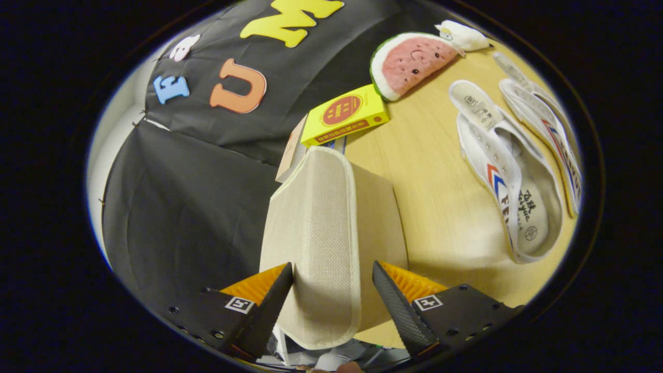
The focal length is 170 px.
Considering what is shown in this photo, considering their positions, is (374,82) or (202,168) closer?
(374,82)

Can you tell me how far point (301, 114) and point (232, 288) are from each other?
0.788 metres

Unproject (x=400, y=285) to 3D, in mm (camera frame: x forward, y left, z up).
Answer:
(93, -45, -78)

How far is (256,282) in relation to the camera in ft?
0.308

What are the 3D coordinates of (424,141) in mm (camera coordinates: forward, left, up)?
(282, -172, 107)

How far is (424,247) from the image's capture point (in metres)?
0.210

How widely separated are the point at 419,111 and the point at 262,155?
2.941 feet

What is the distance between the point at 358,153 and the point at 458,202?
307mm

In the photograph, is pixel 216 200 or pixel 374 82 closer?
pixel 374 82

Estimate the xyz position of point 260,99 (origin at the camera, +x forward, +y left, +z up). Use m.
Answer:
(0.610, 0.354, 0.478)

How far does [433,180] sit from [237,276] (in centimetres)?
104.8

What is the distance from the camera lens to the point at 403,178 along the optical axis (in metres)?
0.300

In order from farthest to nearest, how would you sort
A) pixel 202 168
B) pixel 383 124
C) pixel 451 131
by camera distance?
1. pixel 202 168
2. pixel 383 124
3. pixel 451 131

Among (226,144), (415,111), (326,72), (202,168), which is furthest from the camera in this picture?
(226,144)

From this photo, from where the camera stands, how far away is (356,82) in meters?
0.542

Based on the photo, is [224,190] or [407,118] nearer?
[407,118]

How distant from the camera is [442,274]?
16.4 cm

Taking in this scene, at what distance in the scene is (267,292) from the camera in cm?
8.3

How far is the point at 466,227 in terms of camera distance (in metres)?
0.167

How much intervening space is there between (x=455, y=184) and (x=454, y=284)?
0.170 meters

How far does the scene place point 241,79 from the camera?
489 mm

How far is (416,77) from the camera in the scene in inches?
10.45

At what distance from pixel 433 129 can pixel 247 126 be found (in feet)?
2.790
